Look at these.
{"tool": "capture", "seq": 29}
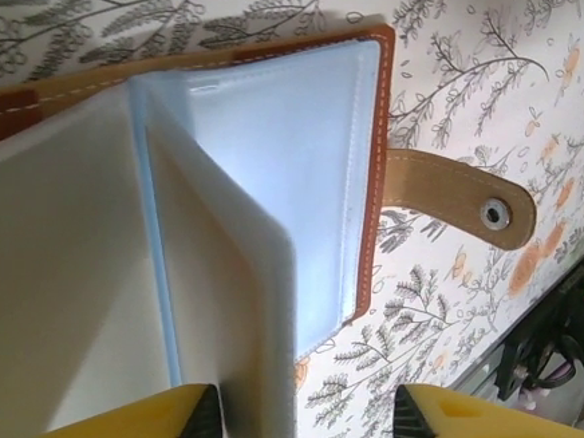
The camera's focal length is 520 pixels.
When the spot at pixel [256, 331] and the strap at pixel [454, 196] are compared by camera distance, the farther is the strap at pixel [454, 196].
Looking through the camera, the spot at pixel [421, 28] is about 16 cm away.
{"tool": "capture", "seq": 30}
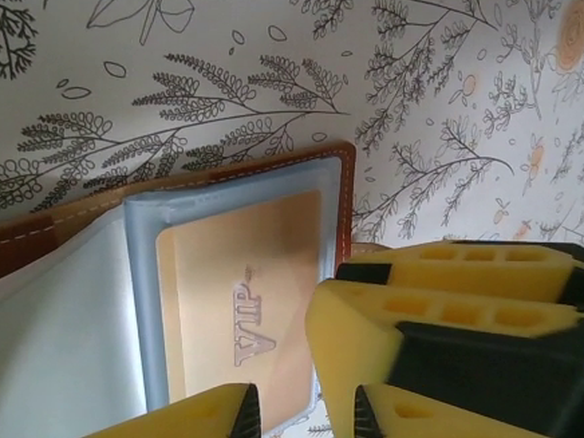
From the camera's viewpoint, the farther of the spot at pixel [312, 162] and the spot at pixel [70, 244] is the spot at pixel [312, 162].
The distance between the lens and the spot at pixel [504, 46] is 23 cm.
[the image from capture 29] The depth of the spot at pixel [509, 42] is 21 cm.
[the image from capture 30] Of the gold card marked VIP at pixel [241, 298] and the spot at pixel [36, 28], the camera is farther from the gold card marked VIP at pixel [241, 298].
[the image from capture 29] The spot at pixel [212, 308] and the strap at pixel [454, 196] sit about 10 cm from each other.
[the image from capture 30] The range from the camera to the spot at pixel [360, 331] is 11 cm.
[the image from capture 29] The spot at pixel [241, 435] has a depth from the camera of 9 cm.
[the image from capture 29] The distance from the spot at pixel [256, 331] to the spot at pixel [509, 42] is 18 cm.
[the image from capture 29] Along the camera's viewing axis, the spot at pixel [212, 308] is 9 cm out.
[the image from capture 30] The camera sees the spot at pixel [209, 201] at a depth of 14 cm.
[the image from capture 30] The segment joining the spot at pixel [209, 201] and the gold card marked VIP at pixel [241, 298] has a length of 3 cm.
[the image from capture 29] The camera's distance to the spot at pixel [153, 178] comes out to 11 cm.
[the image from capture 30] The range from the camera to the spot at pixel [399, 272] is 14 cm.
